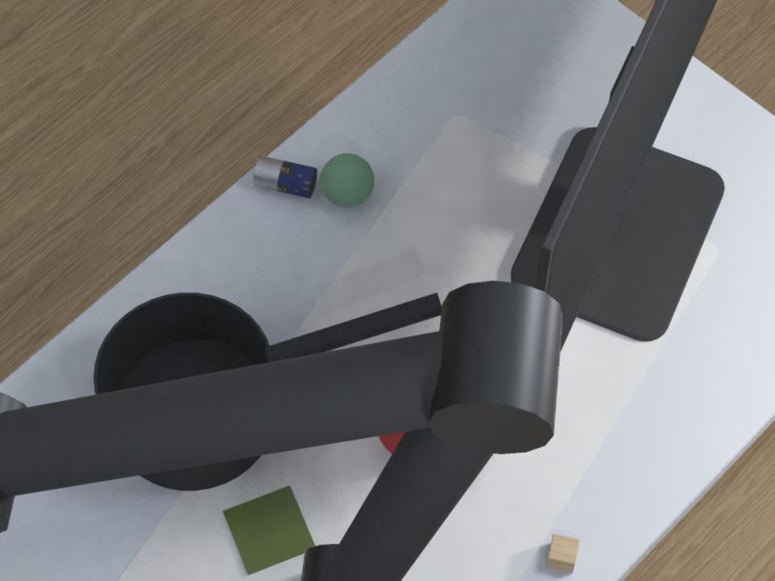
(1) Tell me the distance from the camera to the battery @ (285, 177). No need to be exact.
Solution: 189 cm, roughly.
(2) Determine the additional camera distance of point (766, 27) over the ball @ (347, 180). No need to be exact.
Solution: Approximately 93 cm.
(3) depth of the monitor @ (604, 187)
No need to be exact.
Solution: 155 cm from the camera.
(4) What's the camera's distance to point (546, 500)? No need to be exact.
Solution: It's about 175 cm away.
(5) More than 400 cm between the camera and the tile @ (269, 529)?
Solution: No
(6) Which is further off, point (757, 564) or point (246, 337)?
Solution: Point (757, 564), it's more distant.
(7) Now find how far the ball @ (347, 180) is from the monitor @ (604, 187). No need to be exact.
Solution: 39 cm or so.
